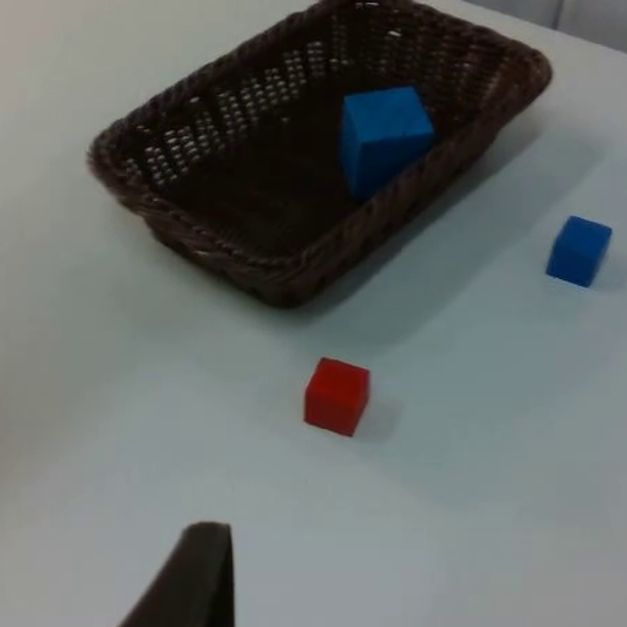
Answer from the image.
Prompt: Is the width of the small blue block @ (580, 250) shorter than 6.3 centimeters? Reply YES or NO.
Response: YES

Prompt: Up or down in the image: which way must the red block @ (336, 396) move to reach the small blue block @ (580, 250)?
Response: up

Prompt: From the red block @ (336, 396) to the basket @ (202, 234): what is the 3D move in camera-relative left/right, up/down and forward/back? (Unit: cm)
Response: 7.6 centimeters to the left; 9.5 centimeters up; 4.3 centimeters forward

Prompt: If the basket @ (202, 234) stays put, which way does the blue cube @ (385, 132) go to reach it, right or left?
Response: left

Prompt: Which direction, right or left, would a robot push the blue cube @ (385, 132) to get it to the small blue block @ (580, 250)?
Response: right

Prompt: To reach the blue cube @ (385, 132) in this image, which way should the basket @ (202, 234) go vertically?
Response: up

